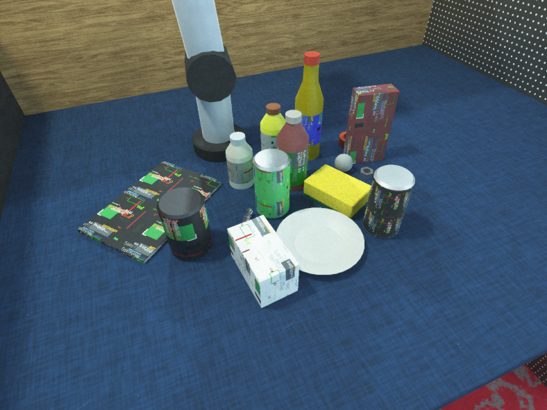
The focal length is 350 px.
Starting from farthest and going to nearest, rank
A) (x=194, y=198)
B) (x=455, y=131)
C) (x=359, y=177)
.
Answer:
(x=455, y=131), (x=359, y=177), (x=194, y=198)

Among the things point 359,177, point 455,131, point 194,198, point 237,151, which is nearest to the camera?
point 194,198

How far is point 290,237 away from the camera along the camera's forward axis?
0.63m

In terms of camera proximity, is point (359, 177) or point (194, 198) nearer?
point (194, 198)

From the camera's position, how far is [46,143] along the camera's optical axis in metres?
0.88

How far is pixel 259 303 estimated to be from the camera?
535 millimetres

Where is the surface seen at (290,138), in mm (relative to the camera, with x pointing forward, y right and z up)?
(653, 32, 124)

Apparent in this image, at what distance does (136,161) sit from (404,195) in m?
0.59

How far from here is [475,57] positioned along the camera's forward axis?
1.15 meters

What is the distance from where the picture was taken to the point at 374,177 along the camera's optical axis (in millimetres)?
577

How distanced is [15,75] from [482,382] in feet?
3.93

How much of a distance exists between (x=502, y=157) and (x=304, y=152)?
490 mm

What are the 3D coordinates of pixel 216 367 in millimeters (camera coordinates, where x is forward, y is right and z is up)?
(474, -77, -220)

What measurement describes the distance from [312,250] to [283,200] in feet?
0.35

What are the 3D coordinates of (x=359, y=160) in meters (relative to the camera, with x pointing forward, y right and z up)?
(0.795, 0.195, 0.101)

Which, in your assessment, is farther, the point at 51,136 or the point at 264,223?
the point at 51,136

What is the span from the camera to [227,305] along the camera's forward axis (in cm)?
54.2

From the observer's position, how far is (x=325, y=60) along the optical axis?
123.2 cm

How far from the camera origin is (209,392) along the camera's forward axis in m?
0.45

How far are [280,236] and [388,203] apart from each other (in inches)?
7.53

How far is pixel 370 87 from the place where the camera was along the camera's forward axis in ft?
2.32

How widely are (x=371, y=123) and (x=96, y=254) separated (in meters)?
0.59
